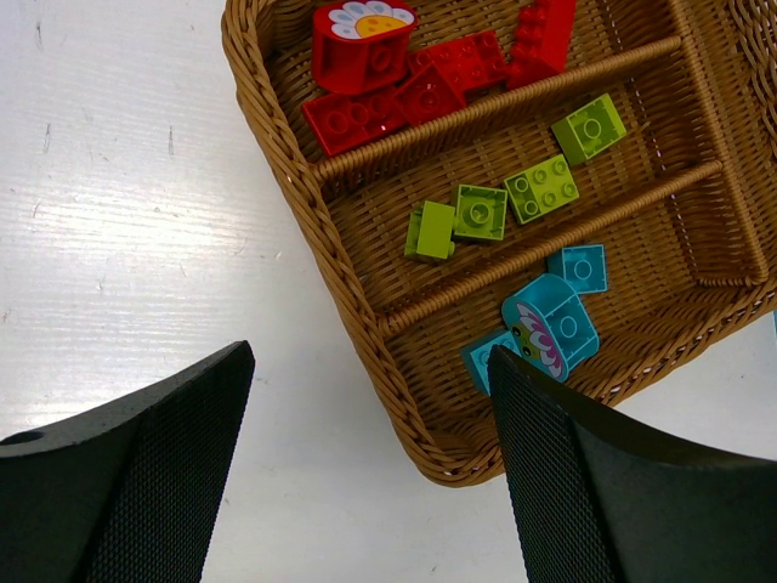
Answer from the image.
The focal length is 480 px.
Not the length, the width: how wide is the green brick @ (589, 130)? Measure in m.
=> 0.043 meters
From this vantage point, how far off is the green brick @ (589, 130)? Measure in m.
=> 0.319 meters
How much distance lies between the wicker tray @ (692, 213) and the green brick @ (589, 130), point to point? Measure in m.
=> 0.103 meters
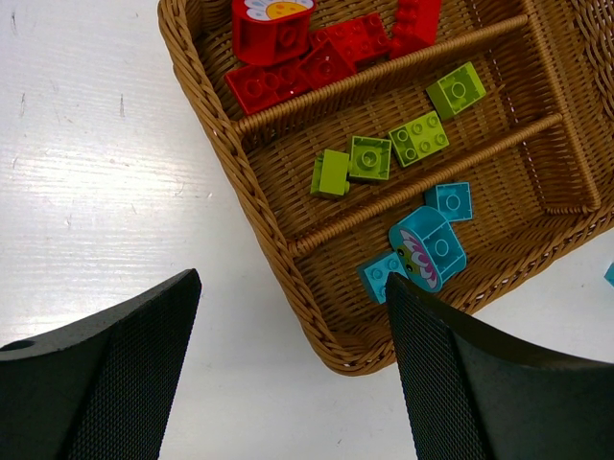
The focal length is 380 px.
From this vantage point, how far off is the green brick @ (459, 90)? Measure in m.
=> 0.315 meters
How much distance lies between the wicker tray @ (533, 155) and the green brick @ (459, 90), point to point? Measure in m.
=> 0.100 meters
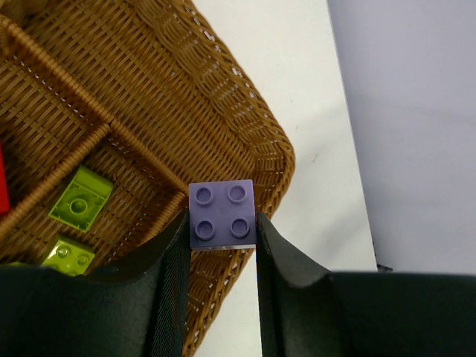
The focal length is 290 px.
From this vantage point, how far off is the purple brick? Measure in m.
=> 0.132 meters
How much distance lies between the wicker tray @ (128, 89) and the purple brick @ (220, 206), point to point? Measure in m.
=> 0.197 meters
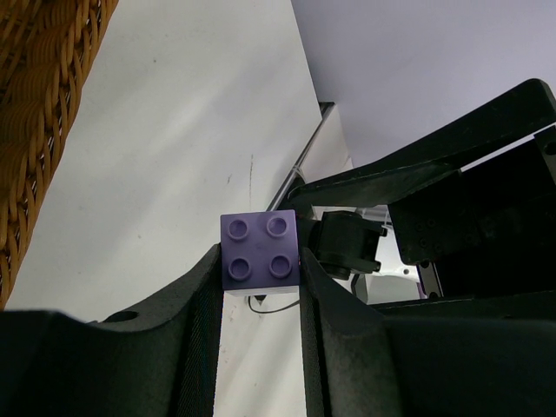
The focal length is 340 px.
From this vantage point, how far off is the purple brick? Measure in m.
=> 0.132 meters
